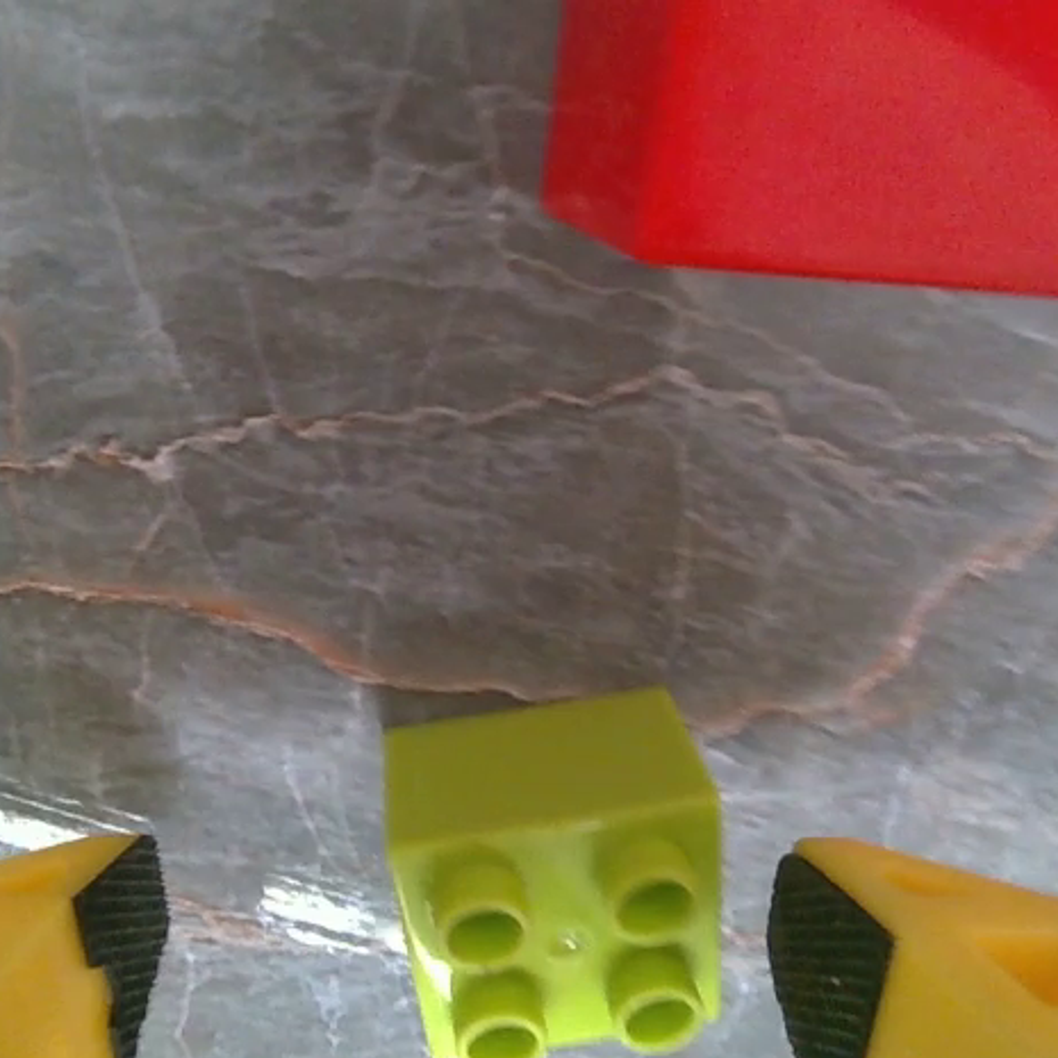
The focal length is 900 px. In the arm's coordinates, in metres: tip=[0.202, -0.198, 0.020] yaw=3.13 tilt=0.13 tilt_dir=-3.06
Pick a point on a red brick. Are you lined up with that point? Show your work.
Red brick: at (865, 137)
Where the gripper would land: (466, 879)
Offset right in the image: about 0.020 m
Offset up in the image: about 0.070 m
Image right, in the arm's axes = (cos(yaw), sin(yaw)) = (cos(3.13), sin(3.13)) = (-1.000, 0.012)
Image up, in the arm's axes = (-sin(yaw), cos(yaw)) = (-0.012, -1.000)
Move = offset right * image right + offset up * image up = 0.020 * (-1.000, 0.012) + 0.070 * (-0.012, -1.000) = (-0.021, -0.070) m
Target = tip + move = (0.202, -0.198) + (-0.021, -0.070) = (0.181, -0.268) m
Distance to move = sqrt((-0.021)^2 + (-0.070)^2) = 0.073 m
Lined up (within 0.02 m)? 0.073 >= 0.02, so no
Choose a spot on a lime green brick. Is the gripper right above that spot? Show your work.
Lime green brick: at (554, 877)
Where the gripper would land: (466, 879)
Offset right in the image: about 0.008 m
Offset up in the image: about 0.007 m
Image right, in the arm's axes = (cos(yaw), sin(yaw)) = (cos(3.13), sin(3.13)) = (-1.000, 0.012)
Image up, in the arm's axes = (-sin(yaw), cos(yaw)) = (-0.012, -1.000)
Move = offset right * image right + offset up * image up = 0.008 * (-1.000, 0.012) + 0.007 * (-0.012, -1.000) = (-0.008, -0.007) m
Target = tip + move = (0.202, -0.198) + (-0.008, -0.007) = (0.194, -0.205) m
Distance to move = sqrt((-0.008)^2 + (-0.007)^2) = 0.011 m
Lined up (within 0.02 m)? 0.011 < 0.02, so yes
